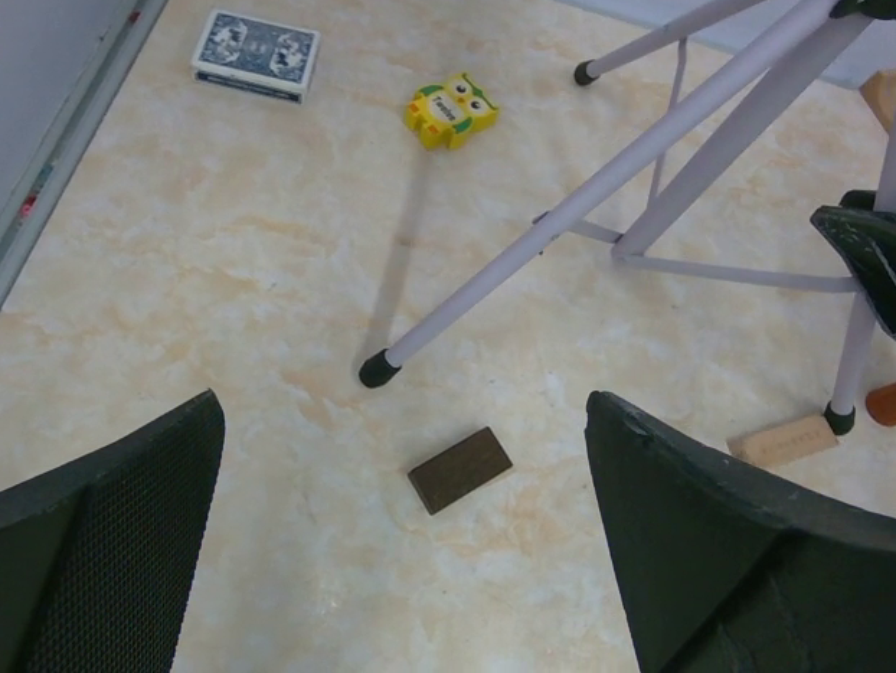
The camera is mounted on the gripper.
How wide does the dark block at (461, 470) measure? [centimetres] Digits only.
3.0

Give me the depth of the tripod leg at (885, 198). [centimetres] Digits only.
31.5

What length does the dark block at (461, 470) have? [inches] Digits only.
2.4

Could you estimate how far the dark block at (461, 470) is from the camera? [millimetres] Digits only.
388

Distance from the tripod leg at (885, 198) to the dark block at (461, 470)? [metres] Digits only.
0.272

